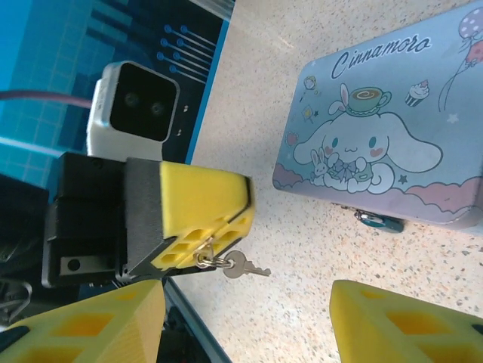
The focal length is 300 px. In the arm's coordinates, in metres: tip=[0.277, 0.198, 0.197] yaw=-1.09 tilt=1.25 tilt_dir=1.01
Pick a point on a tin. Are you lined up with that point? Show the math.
Tin: at (385, 128)
Going straight down, the gripper lands: right of the image
Error right in the image ≈ 0.004 m
Error up in the image ≈ 0.113 m
Image right, in the arm's axes = (cos(yaw), sin(yaw)) = (cos(-1.09), sin(-1.09)) = (0.462, -0.887)
Image up, in the arm's axes = (-sin(yaw), cos(yaw)) = (0.887, 0.462)
Move = error right × image right + error up × image up = 0.004 × (0.462, -0.887) + 0.113 × (0.887, 0.462) = (0.102, 0.049) m
Target = tip + move = (0.277, 0.198) + (0.102, 0.049) = (0.379, 0.247) m
Distance to move = √(0.102² + 0.049²) = 0.113 m
Lined up (within 0.02 m)? 0.113 ≥ 0.02, so no
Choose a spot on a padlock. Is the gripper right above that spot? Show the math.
Padlock: at (375, 219)
Going straight down, the gripper lands: right of the image
Error right in the image ≈ -0.043 m
Error up in the image ≈ 0.072 m
Image right, in the arm's axes = (cos(yaw), sin(yaw)) = (cos(-1.09), sin(-1.09)) = (0.462, -0.887)
Image up, in the arm's axes = (-sin(yaw), cos(yaw)) = (0.887, 0.462)
Move = error right × image right + error up × image up = -0.043 × (0.462, -0.887) + 0.072 × (0.887, 0.462) = (0.044, 0.071) m
Target = tip + move = (0.277, 0.198) + (0.044, 0.071) = (0.321, 0.269) m
Distance to move = √(0.044² + 0.071²) = 0.084 m
Lined up (within 0.02 m)? 0.084 ≥ 0.02, so no
